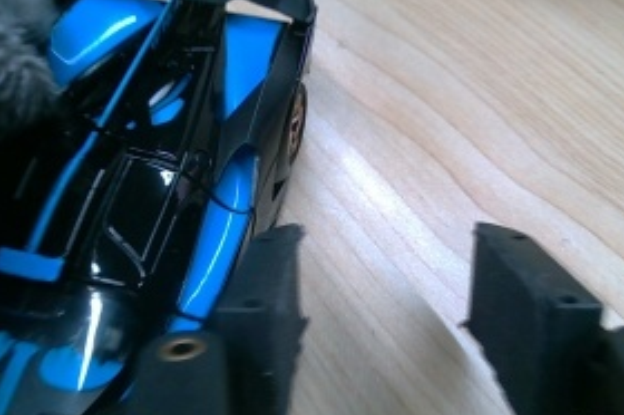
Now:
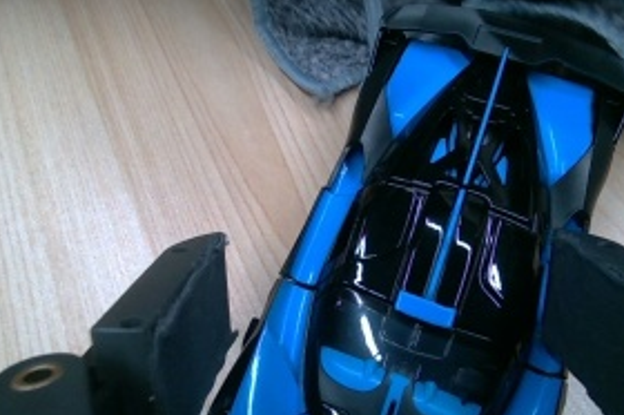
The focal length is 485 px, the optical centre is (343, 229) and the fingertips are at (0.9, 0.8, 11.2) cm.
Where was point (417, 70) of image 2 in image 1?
[93, 18]
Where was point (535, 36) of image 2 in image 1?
out of view
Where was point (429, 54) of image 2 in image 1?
[112, 1]
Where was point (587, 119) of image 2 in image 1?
[267, 53]
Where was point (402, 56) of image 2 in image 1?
[75, 5]
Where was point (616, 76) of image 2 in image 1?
[294, 6]
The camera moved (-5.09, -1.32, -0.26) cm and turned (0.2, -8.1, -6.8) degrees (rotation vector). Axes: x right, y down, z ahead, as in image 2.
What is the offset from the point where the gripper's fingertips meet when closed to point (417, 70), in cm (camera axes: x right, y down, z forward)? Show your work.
Same point in image 1: (93, 18)
Lens distortion: small
With the camera's turn undone = (93, 18) rotated by (-0.2, 8.1, 6.8) degrees = (199, 9)
Disparity in x = 199 - 417 = -218 px
Pixels from centre = 199 - 343 = -144 px
Depth = (focal length × move right - pixels from centre × move ahead) / disparity = (485 × (-5.09) - (-144) × (-0.26)) / (-218) = (-2468.65 - 37.44) / (-218) = -2506.09 / (-218) = 11.5 cm
Right of the camera = (x - centre x) × depth / focal length = (417 - 343) × 11.5 / 485 = 1.8 cm
Down from the camera = (y - centre y) × depth / focal length = (70 - 229) × 11.5 / 485 = -3.8 cm
Offset = (right, down, depth) - fingertips = (1.8, -3.8, 11.5) - (0.9, 0.8, 11.2) = (0.9, -4.6, 0.3) cm
Between the fingers? no
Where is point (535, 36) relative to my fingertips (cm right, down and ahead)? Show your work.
Same point in image 1: out of view, so can't triangulate
Depth ≈ 11.3 cm
Right of the camera = (x - centre x) × depth / focal length = (535 - 343) × 11.3 / 485 = 4.5 cm
Down from the camera = (y - centre y) × depth / focal length = (36 - 229) × 11.3 / 485 = -4.5 cm
Offset = (right, down, depth) - fingertips = (4.5, -4.5, 11.3) - (0.9, 0.8, 11.2) = (3.6, -5.3, 0.1) cm
Between the fingers? no
